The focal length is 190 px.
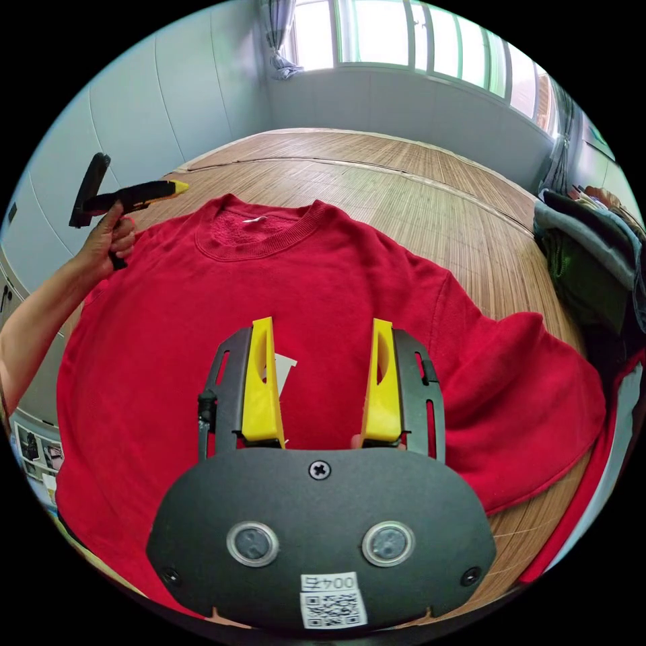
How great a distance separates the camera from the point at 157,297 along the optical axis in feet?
0.58

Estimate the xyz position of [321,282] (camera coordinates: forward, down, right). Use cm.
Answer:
(17.5, -4.3, -0.4)

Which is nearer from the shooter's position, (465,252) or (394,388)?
(394,388)

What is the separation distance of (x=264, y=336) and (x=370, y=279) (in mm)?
119

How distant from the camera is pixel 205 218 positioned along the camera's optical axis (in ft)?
0.79

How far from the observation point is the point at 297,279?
179mm

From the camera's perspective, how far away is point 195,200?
12.31 inches

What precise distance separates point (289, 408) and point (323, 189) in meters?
0.34

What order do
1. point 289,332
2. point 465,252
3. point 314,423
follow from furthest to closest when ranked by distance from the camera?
point 465,252, point 289,332, point 314,423

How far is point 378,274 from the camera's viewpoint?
177 mm

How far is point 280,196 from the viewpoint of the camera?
0.27 m

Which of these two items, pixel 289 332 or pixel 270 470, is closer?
pixel 270 470

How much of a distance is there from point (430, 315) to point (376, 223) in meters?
0.15

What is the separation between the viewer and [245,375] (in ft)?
0.25

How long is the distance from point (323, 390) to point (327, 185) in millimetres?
340

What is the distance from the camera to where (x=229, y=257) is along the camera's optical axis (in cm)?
19.8

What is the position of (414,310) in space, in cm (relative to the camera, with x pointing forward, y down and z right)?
(15.7, -1.6, 7.9)

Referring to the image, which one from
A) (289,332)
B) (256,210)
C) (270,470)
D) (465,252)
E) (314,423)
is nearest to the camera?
(270,470)

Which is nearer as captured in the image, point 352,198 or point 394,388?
point 394,388

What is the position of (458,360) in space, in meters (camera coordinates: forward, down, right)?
(0.132, 0.026, 0.111)

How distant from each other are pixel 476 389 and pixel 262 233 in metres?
0.28

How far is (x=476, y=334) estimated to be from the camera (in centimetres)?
14.0

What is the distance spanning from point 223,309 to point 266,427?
14.2 centimetres
